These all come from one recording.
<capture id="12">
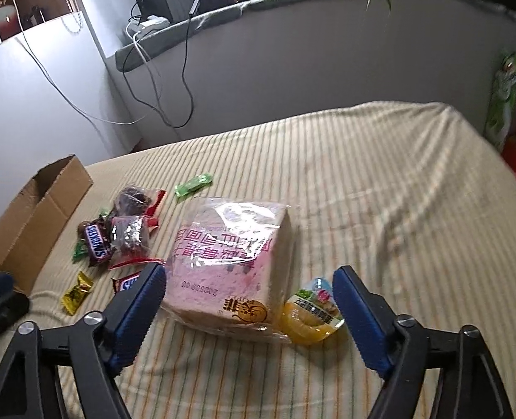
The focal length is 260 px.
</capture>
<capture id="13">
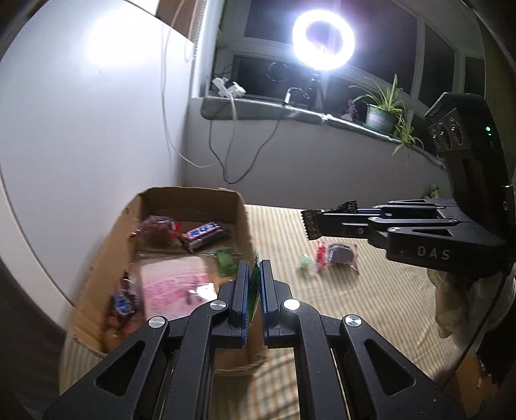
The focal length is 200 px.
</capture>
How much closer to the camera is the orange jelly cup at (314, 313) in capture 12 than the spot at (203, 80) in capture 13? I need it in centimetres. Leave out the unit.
51

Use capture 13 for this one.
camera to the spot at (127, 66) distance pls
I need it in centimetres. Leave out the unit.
20

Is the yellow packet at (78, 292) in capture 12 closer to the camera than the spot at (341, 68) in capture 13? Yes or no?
Yes

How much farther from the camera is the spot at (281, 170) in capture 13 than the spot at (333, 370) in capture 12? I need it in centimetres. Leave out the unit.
59

